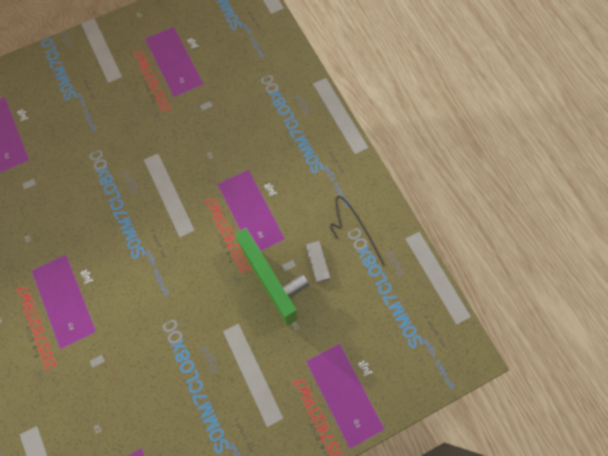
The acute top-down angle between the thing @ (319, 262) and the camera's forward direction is 15 degrees.
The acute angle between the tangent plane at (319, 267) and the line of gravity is 89 degrees.
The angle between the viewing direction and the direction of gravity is 18 degrees.
